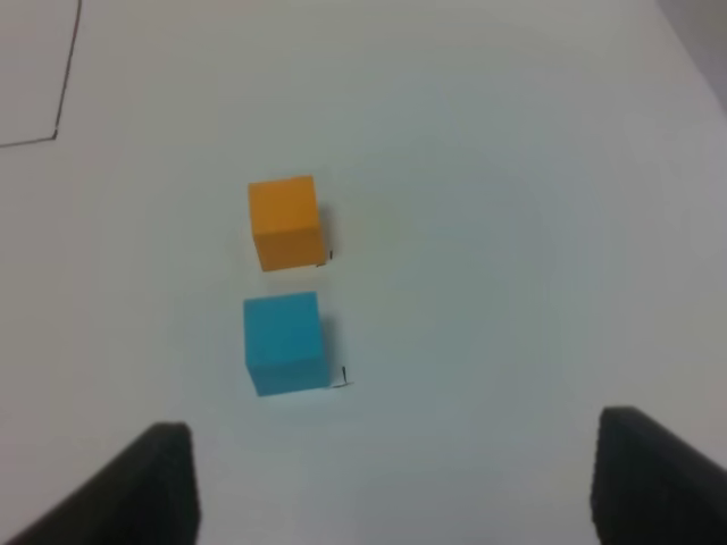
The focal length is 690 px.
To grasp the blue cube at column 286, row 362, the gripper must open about 4.1 centimetres.
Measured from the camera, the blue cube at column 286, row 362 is 35.8 centimetres away.
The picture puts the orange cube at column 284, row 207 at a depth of 41.2 centimetres.
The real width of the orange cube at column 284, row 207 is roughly 3.9 centimetres.
